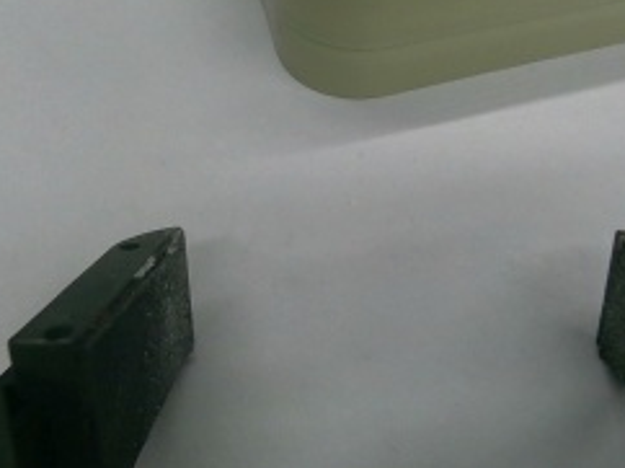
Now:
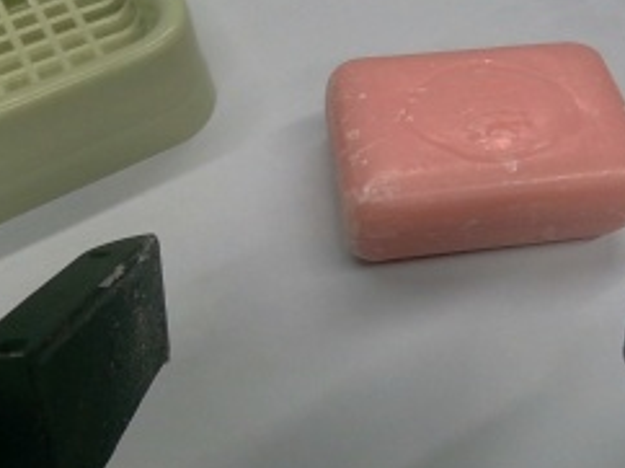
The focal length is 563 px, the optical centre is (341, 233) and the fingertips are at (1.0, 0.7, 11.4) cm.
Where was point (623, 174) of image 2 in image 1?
out of view
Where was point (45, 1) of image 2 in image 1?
out of view
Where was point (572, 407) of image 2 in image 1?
out of view
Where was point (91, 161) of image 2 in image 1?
[622, 19]
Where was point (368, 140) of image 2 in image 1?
out of view
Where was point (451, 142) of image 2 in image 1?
out of view
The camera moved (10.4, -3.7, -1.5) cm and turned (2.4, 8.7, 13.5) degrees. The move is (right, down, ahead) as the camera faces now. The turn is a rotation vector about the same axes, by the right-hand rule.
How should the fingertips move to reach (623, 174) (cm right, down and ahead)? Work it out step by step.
Same point in image 1: out of view, so can't triangulate
Depth by eye: about 13.1 cm
Right of the camera = (x - centre x) * depth / focal length = (623 - 341) * 13.1 / 563 = 6.6 cm
Down from the camera = (y - centre y) * depth / focal length = (174 - 233) * 13.1 / 563 = -1.4 cm
From the fingertips = (right, down, depth) - fingertips = (6.6, -1.4, 13.1) - (1.0, 0.7, 11.4) = (5.6, -2.1, 1.7) cm
Would closing now pinch that exact spot? no
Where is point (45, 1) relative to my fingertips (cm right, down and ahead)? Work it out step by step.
Same point in image 1: out of view, so can't triangulate
Depth by eye: about 18.7 cm
Right of the camera = (x - centre x) * depth / focal length = (45 - 341) * 18.7 / 563 = -9.8 cm
Down from the camera = (y - centre y) * depth / focal length = (1 - 233) * 18.7 / 563 = -7.7 cm
From the fingertips = (right, down, depth) - fingertips = (-9.8, -7.7, 18.7) - (1.0, 0.7, 11.4) = (-10.8, -8.4, 7.3) cm
Would closing now pinch that exact spot? no
